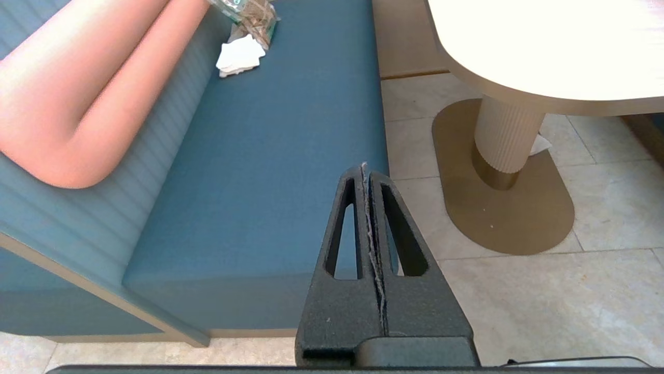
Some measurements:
**how wide would u say the table pedestal is
(Unit: metres) Leave out the unit.**
0.4

**Looking at this photo, what's the depth of the table pedestal? (Unit: metres) Leave out the unit.**
1.2

